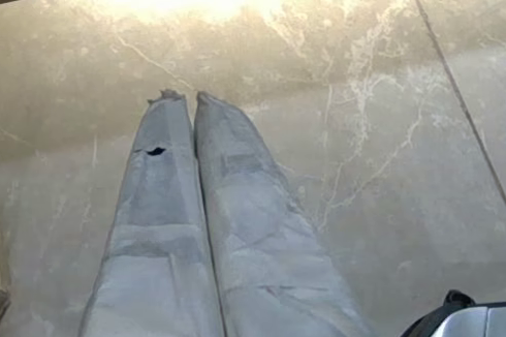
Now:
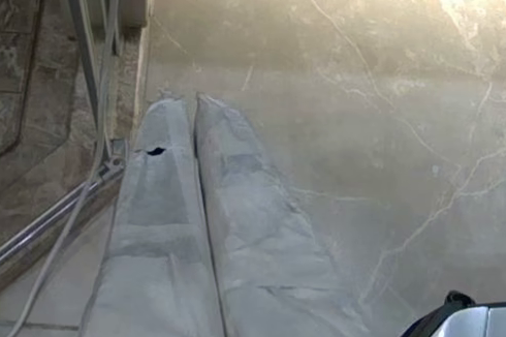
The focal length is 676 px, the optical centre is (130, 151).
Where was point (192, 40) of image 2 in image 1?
[30, 128]
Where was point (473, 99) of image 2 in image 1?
[317, 107]
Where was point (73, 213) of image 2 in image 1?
out of view
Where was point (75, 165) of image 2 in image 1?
out of view
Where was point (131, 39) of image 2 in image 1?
out of view
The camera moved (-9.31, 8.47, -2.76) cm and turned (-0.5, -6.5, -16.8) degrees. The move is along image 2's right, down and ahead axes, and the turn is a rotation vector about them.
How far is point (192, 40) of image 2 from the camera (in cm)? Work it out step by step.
In image 1: (30, 128)
Lens distortion: small
Corrected for the turn = (30, 128) rotated by (0.5, 6.5, 16.8) degrees = (118, 106)
Shift in x = 118 - 192 = -74 px
Pixels from centre = 118 - 130 = -12 px
Depth = (focal length * move right - pixels from centre * move ahead) / shift = (676 * (-9.31) - (-12) * (-2.76)) / (-74) = (-6293.56 - 33.12) / (-74) = -6326.68 / (-74) = 85.5 cm
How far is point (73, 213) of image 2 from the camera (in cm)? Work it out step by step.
In image 1: out of view, so can't triangulate
Depth by eye ~ 73.4 cm
